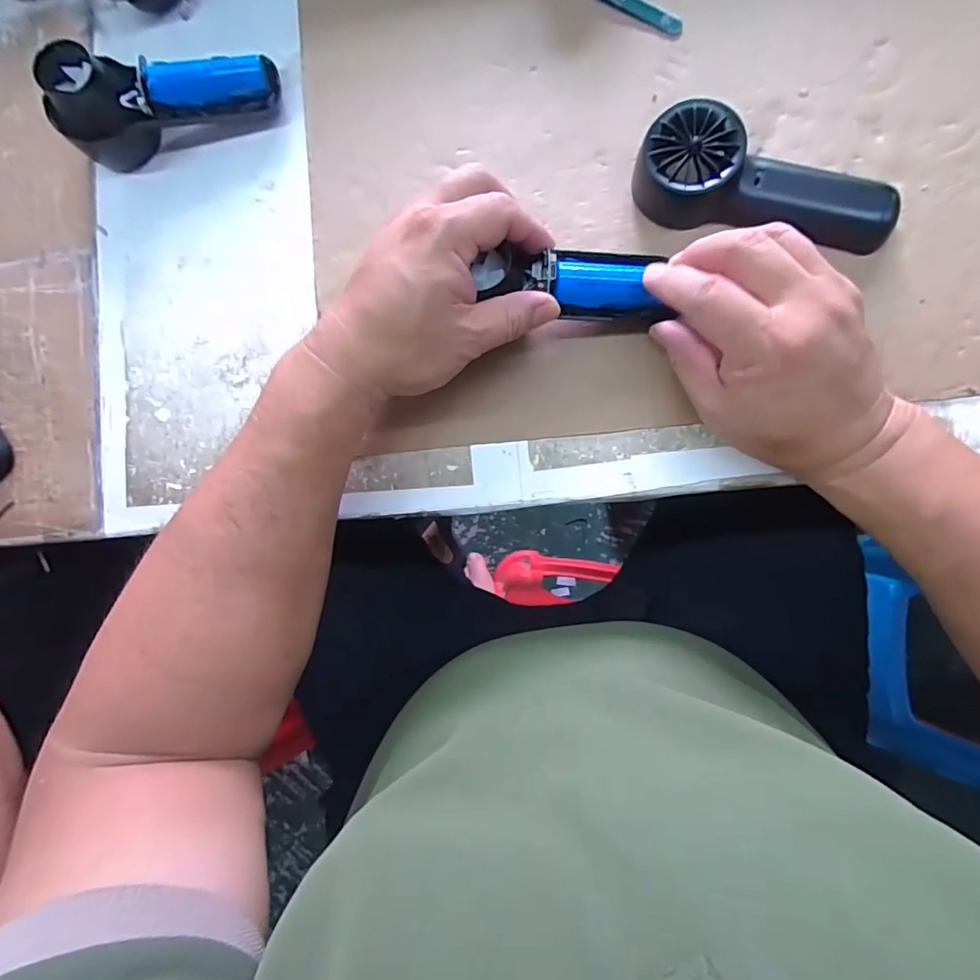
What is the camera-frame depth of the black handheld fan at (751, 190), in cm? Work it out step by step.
Opposite edges: (635, 162), (900, 197)
True size across the line of sight ≈ 15.7 cm
Size in the image = √((900 − 635)² + (197 − 162)²) = 267 px
Focal length ≈ 510 px
Distance from the camera = focal length × true size ÷ size in the image = 510 × 15.7 ÷ 267 = 30.0 cm
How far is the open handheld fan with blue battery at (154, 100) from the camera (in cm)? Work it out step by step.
Opposite edges: (33, 77), (280, 97)
True size across the line of sight ≈ 16.7 cm
Size in the image = √((280 − 33)² + (97 − 77)²) = 248 px
Distance from the camera = focal length × true size ÷ size in the image = 510 × 16.7 ÷ 248 = 34.3 cm
